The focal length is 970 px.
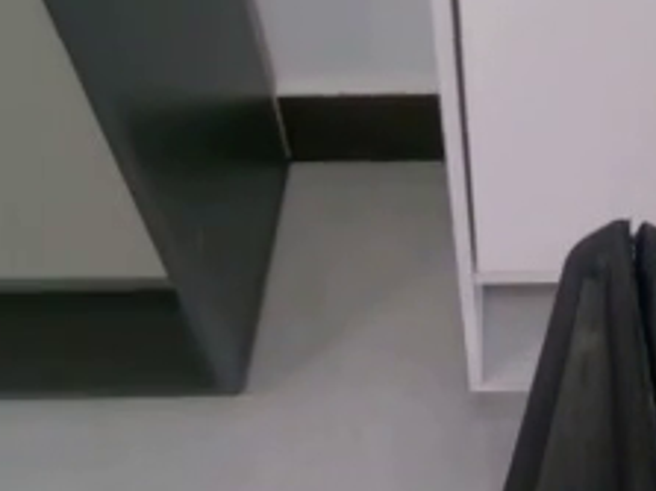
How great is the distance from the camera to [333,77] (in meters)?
0.827

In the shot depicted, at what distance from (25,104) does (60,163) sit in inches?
1.57

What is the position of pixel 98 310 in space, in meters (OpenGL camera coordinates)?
(-0.161, -0.049, -0.757)

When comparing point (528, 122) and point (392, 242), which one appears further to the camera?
point (392, 242)

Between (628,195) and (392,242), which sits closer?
(628,195)

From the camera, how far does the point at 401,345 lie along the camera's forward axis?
2.413 feet

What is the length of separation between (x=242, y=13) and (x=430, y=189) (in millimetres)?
213

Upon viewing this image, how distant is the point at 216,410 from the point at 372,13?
0.329 meters

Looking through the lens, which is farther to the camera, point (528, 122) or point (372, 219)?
point (372, 219)

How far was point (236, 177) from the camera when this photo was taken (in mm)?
743

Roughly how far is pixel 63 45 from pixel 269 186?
320 millimetres

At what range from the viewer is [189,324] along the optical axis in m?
0.666

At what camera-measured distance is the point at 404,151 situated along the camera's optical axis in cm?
86.6

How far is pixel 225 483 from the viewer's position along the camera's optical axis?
686 mm

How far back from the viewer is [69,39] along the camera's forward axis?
0.512 meters

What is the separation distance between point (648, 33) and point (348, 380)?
0.369m

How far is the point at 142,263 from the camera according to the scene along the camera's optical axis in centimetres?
62.7

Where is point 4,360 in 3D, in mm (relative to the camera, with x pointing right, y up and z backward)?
(-225, -85, -756)

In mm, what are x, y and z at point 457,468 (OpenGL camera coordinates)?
(91, -157, -659)

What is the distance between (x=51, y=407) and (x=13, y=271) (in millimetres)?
149

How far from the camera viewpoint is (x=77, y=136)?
0.558 meters
